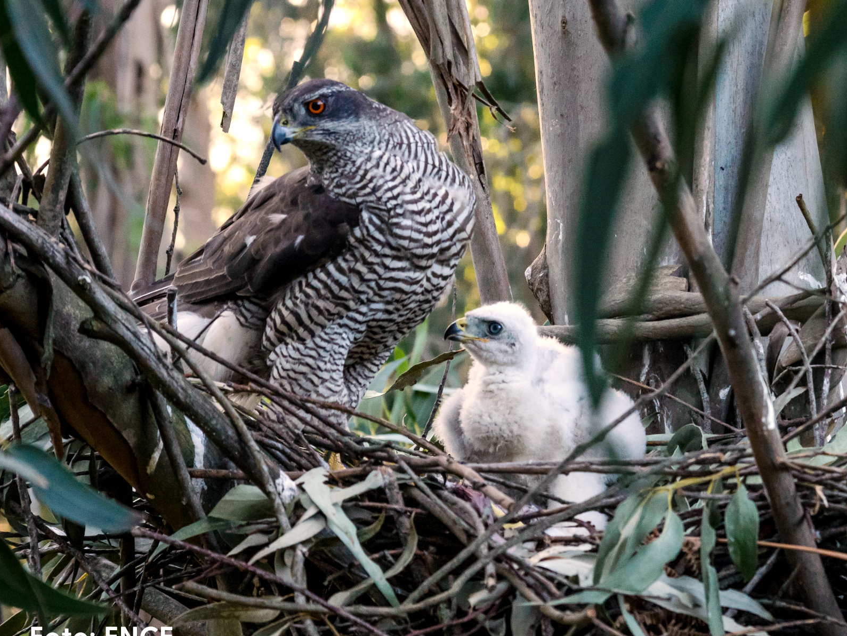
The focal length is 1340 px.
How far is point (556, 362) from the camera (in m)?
2.35
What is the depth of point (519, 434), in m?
2.20
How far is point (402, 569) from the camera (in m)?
1.66
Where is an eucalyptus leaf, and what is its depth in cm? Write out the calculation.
Location: (347, 524)
Edges: (314, 468), (394, 605)
Size in the image = √((394 - 314)² + (605 - 468)²) = 159 px
Physical size ≈ 19.7 cm
Depth = focal length × physical size / size in the image = 1340 × 19.7 / 159 = 166.0 cm
